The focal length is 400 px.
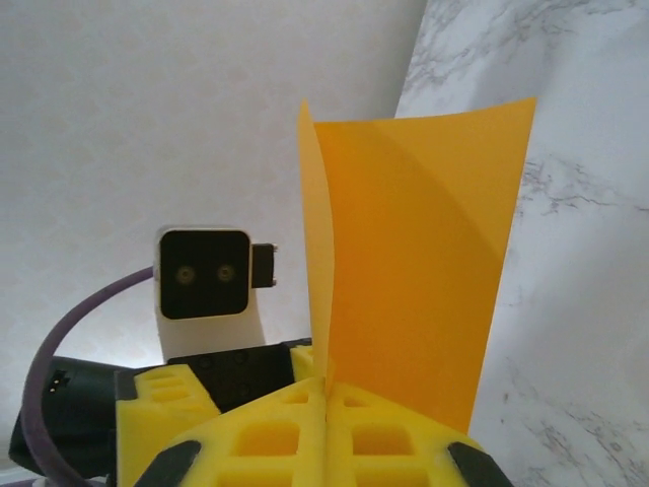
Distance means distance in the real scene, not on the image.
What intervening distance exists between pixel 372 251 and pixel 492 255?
0.124 ft

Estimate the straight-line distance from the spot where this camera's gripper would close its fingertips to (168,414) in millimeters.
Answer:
47

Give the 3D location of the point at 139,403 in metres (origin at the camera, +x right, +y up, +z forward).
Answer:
(-0.054, -0.046, 0.117)

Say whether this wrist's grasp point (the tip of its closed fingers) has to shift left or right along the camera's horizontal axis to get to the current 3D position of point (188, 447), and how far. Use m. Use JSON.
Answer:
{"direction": "left", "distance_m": 0.022}

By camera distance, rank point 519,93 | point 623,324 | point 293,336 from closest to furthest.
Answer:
point 623,324 → point 519,93 → point 293,336

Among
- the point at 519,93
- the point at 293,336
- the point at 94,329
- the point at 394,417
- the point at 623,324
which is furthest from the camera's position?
the point at 293,336

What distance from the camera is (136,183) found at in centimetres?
58.8

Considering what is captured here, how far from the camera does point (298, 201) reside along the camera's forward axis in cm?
64.9

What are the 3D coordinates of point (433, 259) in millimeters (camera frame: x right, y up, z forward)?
(34, -4, 126)

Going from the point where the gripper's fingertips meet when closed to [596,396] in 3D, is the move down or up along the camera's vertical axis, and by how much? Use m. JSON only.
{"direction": "down", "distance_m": 0.046}

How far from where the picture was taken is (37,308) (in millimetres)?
605

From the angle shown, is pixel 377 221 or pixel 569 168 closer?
pixel 377 221

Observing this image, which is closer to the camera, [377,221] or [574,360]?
[377,221]

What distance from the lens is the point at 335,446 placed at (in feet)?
0.206

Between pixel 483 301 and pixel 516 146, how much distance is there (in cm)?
5.2

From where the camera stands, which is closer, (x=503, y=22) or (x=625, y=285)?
(x=625, y=285)

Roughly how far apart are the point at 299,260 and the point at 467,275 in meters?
0.556

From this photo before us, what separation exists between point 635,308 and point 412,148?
0.545 feet

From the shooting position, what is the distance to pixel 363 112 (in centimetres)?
63.5

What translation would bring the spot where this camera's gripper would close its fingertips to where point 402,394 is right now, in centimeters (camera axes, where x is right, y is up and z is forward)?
(2.4, -1.1, 3.3)

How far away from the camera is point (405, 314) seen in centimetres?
12.5

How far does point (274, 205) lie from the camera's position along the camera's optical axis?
64.2 centimetres

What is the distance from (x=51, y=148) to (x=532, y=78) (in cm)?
59.7

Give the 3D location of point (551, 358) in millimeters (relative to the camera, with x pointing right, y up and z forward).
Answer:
(143, -71, 250)

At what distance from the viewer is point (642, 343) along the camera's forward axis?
20.1cm

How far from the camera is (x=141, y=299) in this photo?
618 millimetres

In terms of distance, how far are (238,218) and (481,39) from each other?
0.412m
